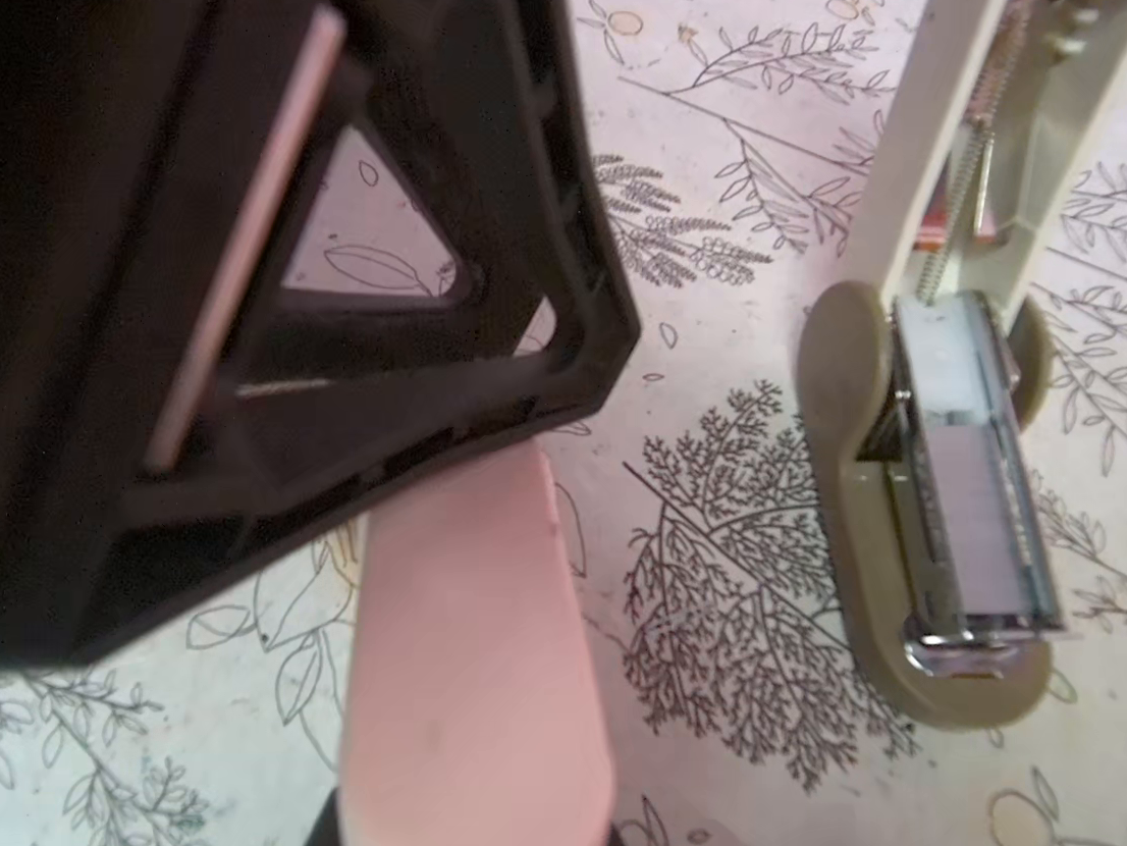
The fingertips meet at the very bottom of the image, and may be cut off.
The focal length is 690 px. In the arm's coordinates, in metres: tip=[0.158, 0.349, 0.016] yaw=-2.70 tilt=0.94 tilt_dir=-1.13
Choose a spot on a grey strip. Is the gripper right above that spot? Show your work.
Grey strip: at (976, 529)
Going straight down, the gripper lands at: (459, 824)
Error right in the image ≈ 0.077 m
Error up in the image ≈ 0.036 m
Image right, in the arm's axes = (cos(yaw), sin(yaw)) = (cos(-2.70), sin(-2.70)) = (-0.904, -0.427)
Image up, in the arm's axes = (-sin(yaw), cos(yaw)) = (0.427, -0.904)
Move = error right × image right + error up × image up = 0.077 × (-0.904, -0.427) + 0.036 × (0.427, -0.904) = (-0.054, -0.065) m
Target = tip + move = (0.158, 0.349) + (-0.054, -0.065) = (0.104, 0.284) m
Length of the move = √((-0.054)² + (-0.065)²) = 0.085 m
Lined up (within 0.02 m)? 0.085 ≥ 0.02, so no
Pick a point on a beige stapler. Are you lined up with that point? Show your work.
Beige stapler: at (984, 371)
Going straight down, the gripper lands at: (459, 824)
Error right in the image ≈ 0.081 m
Error up in the image ≈ 0.058 m
Image right, in the arm's axes = (cos(yaw), sin(yaw)) = (cos(-2.70), sin(-2.70)) = (-0.904, -0.427)
Image up, in the arm's axes = (-sin(yaw), cos(yaw)) = (0.427, -0.904)
Move = error right × image right + error up × image up = 0.081 × (-0.904, -0.427) + 0.058 × (0.427, -0.904) = (-0.048, -0.087) m
Target = tip + move = (0.158, 0.349) + (-0.048, -0.087) = (0.110, 0.262) m
Length of the move = √((-0.048)² + (-0.087)²) = 0.099 m
Lined up (within 0.02 m)? 0.099 ≥ 0.02, so no
